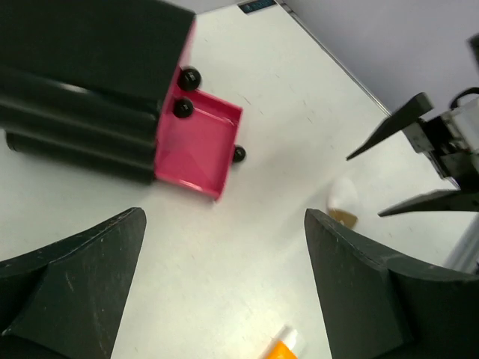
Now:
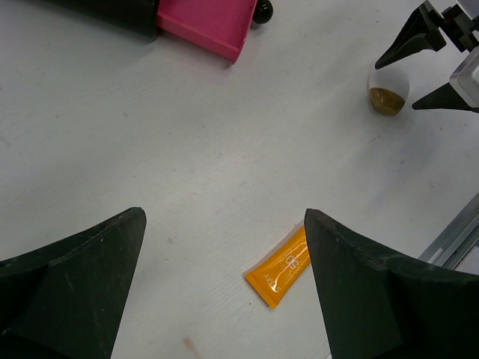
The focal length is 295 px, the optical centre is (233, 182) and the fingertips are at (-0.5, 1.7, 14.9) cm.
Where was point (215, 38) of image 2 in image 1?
[200, 186]
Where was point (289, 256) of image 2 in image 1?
out of view
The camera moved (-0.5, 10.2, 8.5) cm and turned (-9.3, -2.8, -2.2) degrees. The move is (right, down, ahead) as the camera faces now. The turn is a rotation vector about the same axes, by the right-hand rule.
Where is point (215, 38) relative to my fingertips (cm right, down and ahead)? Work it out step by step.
Same point in image 1: (200, 186)
Lens distortion: small
Corrected for the turn = (200, 186) rotated by (9.3, 2.8, 2.2) degrees = (215, 137)
Shift in y = 137 - 38 = 99 px
Pixels from centre = 137 - 182 = -45 px
Depth = (focal length × move down - pixels from centre × move ahead) / shift = (295 × 10.2 - (-45) × 8.5) / 99 = (3009 - (-382.5)) / 99 = 3391.5 / 99 = 34.3 cm
Right of the camera ≈ -2.2 cm
Down from the camera ≈ -16.8 cm
Offset = (right, down, depth) - fingertips = (-2.2, -16.8, 34.3) - (-0.5, 1.7, 14.9) = (-1.7, -18.5, 19.4) cm
Between the fingers? no
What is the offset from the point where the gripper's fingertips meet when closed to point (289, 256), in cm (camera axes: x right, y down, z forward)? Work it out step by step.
Same point in image 1: out of view, so can't triangulate
Depth by eye ≈ 31.9 cm
Right of the camera = (x - centre x) × depth / focal length = (289 - 233) × 31.9 / 295 = 6.1 cm
Down from the camera = (y - centre y) × depth / focal length = (256 - 182) × 31.9 / 295 = 8.0 cm
Offset = (right, down, depth) - fingertips = (6.1, 8.0, 31.9) - (-0.5, 1.7, 14.9) = (6.6, 6.3, 17.0) cm
Between the fingers? no
